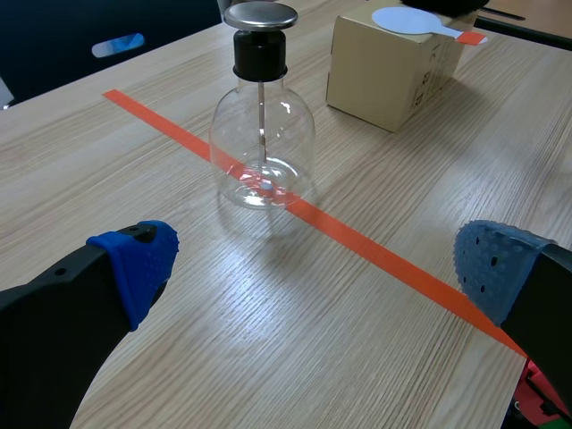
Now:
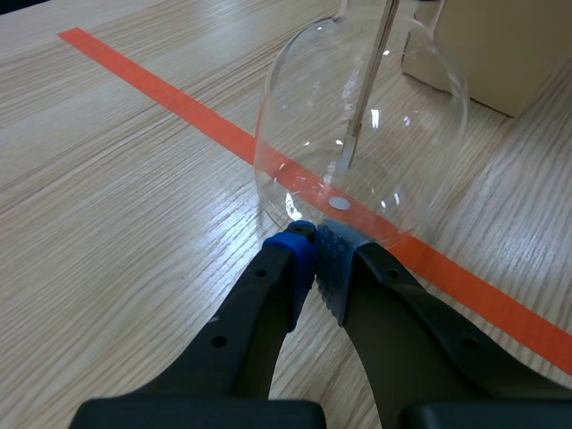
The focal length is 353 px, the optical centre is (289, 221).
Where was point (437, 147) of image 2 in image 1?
[334, 152]
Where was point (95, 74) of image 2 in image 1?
[125, 118]
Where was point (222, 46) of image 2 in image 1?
[206, 96]
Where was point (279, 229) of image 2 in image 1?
[228, 200]
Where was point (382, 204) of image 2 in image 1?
[292, 185]
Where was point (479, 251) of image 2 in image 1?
[346, 209]
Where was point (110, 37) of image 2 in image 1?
[135, 94]
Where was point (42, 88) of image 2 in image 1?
[94, 128]
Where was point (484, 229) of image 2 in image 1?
[353, 197]
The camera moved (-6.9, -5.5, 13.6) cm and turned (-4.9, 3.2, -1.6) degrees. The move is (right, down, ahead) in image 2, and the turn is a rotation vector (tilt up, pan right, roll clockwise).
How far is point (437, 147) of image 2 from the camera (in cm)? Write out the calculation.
In image 1: (334, 152)
Lens distortion: small
Without the rotation = (334, 152) rotated by (4.9, -3.2, 1.6) degrees = (317, 122)
Disparity in x = 317 − 437 = -120 px
Pixels from centre = 317 − 289 = 28 px
Depth = (focal length × move right − pixels from centre × move ahead) / disparity = (353 × (-6.9) − 28 × 13.6) / (-120) = (-2435.7 − 380.8) / (-120) = -2816.5 / (-120) = 23.5 cm
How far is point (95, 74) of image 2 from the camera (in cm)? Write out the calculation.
In image 1: (125, 118)
Lens distortion: small
Without the rotation = (125, 118) rotated by (4.9, -3.2, 1.6) degrees = (98, 76)
Disparity in x = 98 − 95 = 3 px, too small to triangulate
Estimated depth ≈ 26.1 cm
